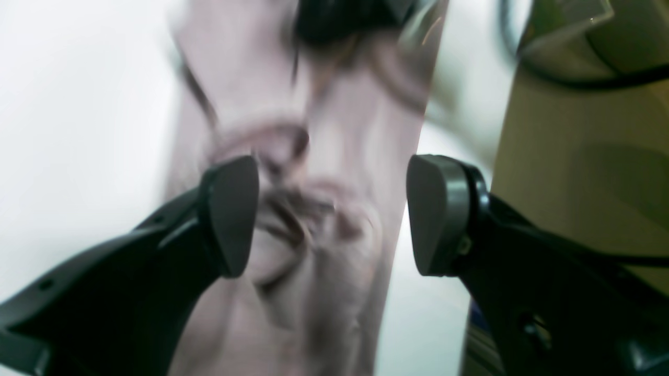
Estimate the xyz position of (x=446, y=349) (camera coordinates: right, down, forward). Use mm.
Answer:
(87, 130, 231)

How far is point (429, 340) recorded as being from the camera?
0.23 m

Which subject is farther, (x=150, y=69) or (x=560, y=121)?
(x=560, y=121)

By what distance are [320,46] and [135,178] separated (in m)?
0.16

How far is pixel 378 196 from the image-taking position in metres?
0.23

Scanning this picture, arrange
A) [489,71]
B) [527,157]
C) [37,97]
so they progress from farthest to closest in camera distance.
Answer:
[527,157], [489,71], [37,97]

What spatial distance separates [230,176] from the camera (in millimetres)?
91

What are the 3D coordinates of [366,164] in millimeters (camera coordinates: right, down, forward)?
(21, -21, 227)

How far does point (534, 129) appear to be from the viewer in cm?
120.2

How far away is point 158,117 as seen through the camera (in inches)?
7.70

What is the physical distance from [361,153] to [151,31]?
0.17 m

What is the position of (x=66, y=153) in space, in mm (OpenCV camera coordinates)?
(-183, -25, 188)

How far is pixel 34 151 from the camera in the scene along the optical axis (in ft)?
0.61

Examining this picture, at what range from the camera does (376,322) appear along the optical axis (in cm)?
22.2

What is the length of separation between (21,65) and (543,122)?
1.51 metres

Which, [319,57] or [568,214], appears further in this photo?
[568,214]

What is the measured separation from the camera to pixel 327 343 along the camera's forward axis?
0.706ft

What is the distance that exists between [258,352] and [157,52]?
226 mm

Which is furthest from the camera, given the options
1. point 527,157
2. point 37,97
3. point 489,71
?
point 527,157

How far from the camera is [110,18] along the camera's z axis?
0.19 metres

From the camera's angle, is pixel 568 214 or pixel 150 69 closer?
pixel 150 69

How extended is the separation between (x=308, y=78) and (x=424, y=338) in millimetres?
224

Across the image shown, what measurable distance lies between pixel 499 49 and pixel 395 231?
198 mm
